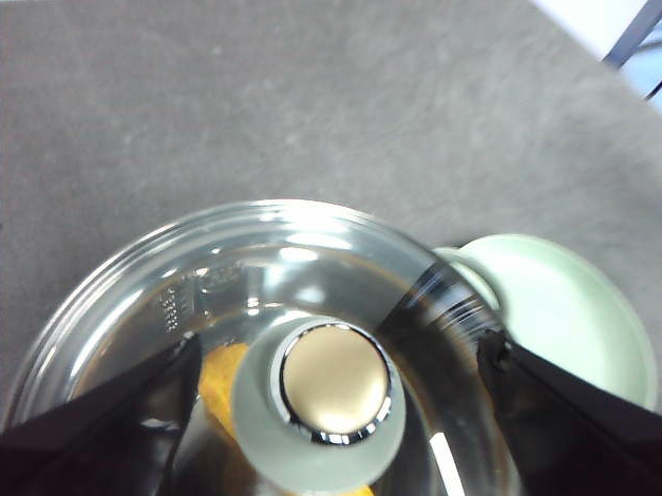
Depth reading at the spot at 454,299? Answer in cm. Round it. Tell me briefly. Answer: Close to 29 centimeters.
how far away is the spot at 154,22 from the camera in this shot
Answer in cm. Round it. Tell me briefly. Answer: 57 centimeters from the camera.
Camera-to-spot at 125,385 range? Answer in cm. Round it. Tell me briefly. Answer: Around 10 centimeters.
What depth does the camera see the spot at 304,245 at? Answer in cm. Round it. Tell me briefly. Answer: Around 29 centimeters.
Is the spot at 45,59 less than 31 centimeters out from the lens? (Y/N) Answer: N.
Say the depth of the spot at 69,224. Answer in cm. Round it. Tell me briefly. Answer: I'd estimate 40 centimeters.
